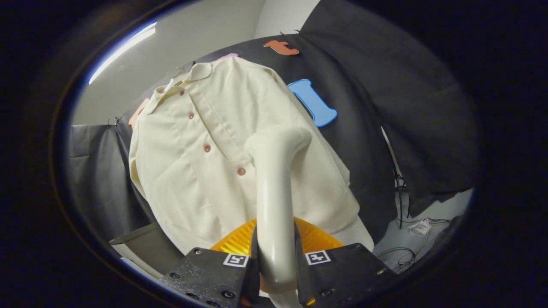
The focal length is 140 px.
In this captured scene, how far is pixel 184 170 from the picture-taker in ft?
0.730

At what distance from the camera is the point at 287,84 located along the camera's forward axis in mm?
628

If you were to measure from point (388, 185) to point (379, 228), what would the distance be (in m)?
0.363

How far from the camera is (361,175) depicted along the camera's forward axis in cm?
58.9

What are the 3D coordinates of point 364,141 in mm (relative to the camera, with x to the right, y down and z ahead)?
(415, -100, 577)

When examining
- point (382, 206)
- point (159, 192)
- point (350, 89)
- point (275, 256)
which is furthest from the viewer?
point (382, 206)

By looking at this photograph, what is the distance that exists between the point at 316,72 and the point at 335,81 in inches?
5.18

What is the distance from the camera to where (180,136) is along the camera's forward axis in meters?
0.236

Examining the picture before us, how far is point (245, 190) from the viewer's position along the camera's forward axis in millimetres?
217

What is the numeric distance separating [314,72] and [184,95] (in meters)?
0.686

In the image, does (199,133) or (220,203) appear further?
(199,133)

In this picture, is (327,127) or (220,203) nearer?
(220,203)

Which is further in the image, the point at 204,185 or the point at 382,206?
the point at 382,206

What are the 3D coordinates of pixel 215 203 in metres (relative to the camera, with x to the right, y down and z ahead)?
(-0.105, 0.085, 0.212)

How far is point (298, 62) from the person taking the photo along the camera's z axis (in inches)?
25.17

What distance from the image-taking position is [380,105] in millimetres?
544

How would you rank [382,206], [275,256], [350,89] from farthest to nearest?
[382,206]
[350,89]
[275,256]

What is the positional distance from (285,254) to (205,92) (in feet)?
1.183

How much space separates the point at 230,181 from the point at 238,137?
0.288 feet

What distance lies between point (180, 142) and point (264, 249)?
265 mm

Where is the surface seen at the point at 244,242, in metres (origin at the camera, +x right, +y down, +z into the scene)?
(-0.026, 0.075, 0.091)

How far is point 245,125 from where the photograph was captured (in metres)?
0.241

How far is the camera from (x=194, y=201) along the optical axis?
0.212m
